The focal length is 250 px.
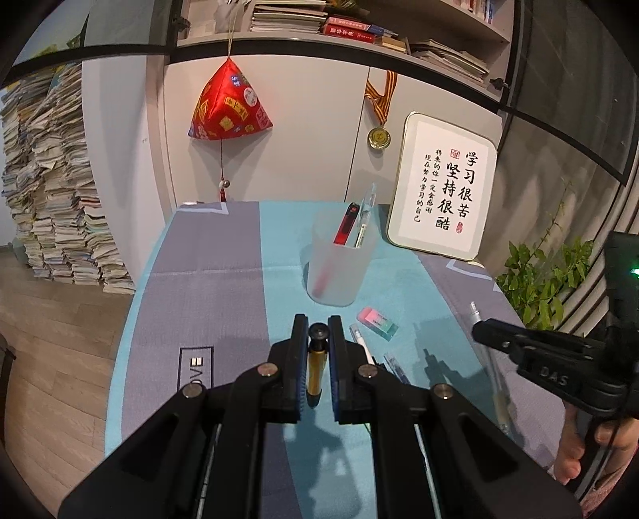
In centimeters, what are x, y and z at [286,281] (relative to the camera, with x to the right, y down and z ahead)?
(-4.5, 2.7, 31.8)

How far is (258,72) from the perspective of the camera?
44.0cm

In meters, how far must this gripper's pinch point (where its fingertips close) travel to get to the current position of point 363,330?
0.16

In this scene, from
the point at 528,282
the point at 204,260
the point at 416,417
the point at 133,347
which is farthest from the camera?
the point at 528,282

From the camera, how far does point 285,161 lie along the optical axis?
2.028 ft

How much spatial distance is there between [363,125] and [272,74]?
0.27m

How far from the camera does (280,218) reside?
428mm

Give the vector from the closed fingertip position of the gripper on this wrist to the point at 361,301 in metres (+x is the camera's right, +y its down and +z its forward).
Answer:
(0.053, 0.018, 0.180)

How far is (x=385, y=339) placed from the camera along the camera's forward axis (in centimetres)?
27.0

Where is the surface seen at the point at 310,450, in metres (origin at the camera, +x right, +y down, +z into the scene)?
(-0.010, 0.167, 0.168)

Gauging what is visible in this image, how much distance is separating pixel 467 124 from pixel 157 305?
0.89 meters

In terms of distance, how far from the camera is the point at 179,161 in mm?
550

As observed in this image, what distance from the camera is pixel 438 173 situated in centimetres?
36.7

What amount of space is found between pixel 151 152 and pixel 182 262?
1.274ft

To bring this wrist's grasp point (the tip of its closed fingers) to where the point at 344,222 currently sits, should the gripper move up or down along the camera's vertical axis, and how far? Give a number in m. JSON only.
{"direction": "up", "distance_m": 0.079}

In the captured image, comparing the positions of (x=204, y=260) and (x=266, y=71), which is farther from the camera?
(x=266, y=71)

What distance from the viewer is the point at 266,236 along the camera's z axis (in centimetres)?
38.3

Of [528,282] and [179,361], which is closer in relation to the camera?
[179,361]

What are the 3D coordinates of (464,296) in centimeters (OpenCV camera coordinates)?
(22.6, 5.7, 33.7)

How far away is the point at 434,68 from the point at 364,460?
2.766ft

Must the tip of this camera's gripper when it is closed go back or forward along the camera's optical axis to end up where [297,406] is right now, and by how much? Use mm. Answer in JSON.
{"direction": "back", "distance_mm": 64}

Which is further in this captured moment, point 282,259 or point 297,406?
point 282,259

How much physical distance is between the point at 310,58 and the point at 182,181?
477 mm

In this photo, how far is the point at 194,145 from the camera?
20.99 inches

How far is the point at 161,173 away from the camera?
1.762 ft

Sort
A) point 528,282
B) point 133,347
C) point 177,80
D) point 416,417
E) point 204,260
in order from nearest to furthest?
point 416,417, point 133,347, point 204,260, point 177,80, point 528,282

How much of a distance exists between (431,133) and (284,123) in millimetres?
366
